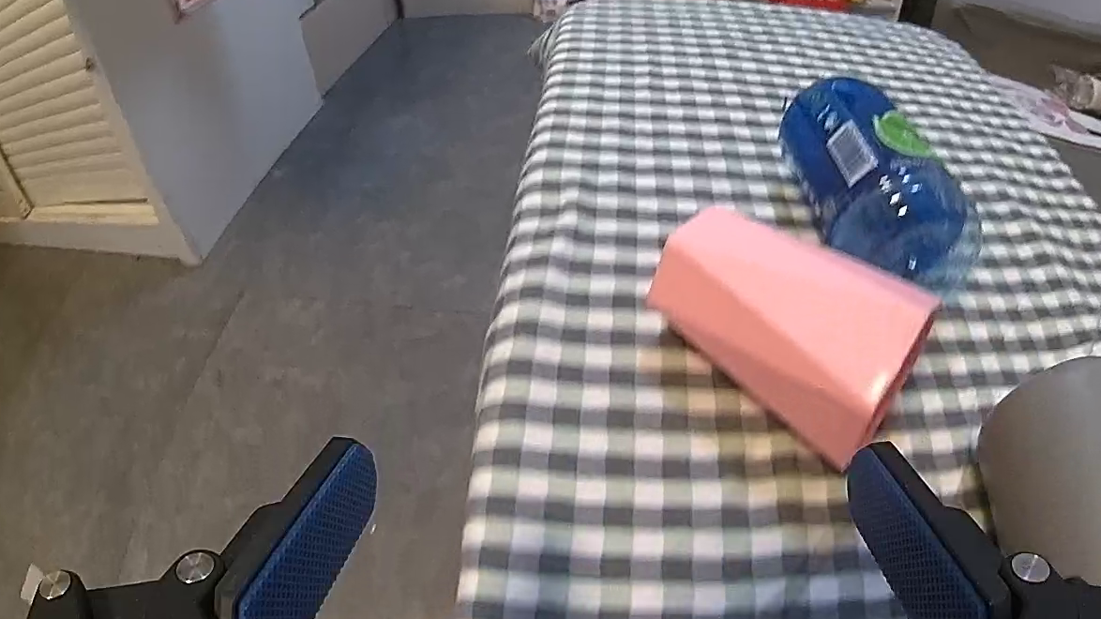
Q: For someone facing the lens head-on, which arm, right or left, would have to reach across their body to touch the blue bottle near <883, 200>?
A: right
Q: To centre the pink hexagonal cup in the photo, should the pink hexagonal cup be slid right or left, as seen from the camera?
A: left
